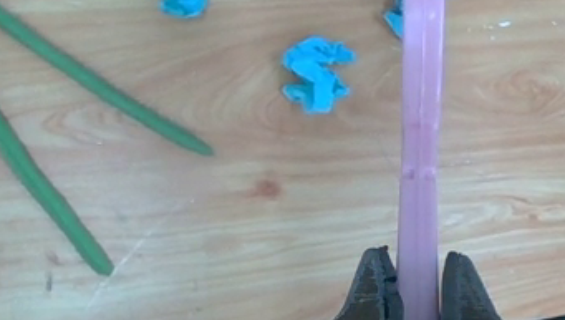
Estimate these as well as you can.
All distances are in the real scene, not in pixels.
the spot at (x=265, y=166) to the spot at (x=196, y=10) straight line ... 10.3 cm
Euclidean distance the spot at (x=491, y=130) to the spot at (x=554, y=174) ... 5.8 cm
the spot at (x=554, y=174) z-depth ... 48.7 cm
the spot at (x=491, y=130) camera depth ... 48.3 cm
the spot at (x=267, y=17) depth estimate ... 47.0 cm
